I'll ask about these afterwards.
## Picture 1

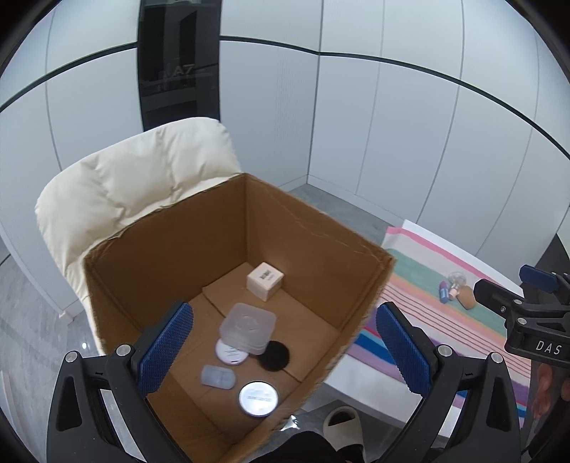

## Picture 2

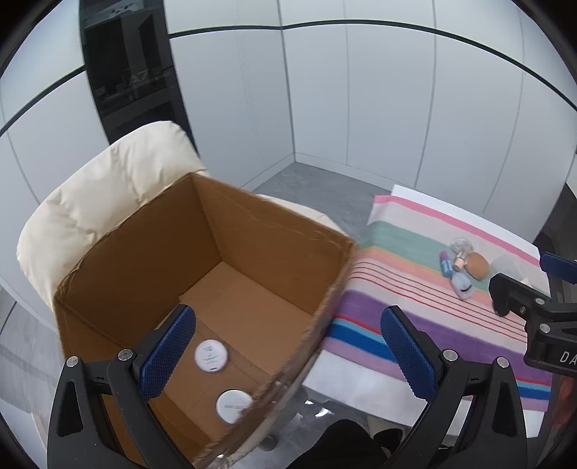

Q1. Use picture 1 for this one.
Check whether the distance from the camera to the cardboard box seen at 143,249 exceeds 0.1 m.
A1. yes

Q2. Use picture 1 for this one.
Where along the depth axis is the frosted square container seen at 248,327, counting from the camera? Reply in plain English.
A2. Looks like 0.330 m.

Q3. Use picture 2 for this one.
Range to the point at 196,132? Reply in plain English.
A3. 0.889 m or so.

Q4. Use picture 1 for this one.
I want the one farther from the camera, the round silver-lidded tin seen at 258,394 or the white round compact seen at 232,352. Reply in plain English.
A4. I think the white round compact.

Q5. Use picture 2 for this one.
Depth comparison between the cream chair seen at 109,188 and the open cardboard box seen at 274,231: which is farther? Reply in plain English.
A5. The cream chair is deeper.

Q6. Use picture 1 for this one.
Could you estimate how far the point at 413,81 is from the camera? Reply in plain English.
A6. I'd estimate 0.775 m.

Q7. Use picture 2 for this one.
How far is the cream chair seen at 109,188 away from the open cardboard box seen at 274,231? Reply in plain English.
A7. Roughly 0.395 m.

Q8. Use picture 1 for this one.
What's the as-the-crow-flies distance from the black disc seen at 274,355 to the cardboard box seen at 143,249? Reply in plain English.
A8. It's about 0.262 m.

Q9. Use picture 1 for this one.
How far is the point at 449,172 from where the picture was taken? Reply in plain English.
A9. It's roughly 0.903 m from the lens.

